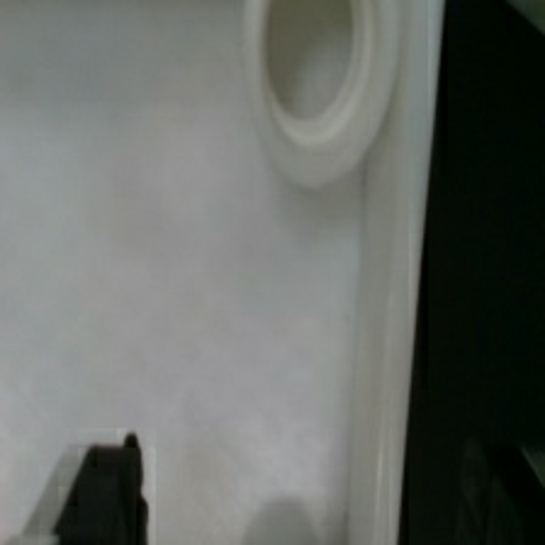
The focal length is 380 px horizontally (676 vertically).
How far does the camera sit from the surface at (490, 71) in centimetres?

11.2 centimetres.

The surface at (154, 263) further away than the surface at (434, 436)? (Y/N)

N.

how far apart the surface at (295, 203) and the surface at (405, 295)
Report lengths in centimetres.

3.4 centimetres.

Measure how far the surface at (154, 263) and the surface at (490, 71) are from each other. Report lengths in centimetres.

10.3 centimetres.

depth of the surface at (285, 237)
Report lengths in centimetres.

11.4 centimetres.

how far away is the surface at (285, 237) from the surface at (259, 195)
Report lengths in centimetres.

1.1 centimetres.

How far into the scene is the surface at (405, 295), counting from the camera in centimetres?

9.7 centimetres.

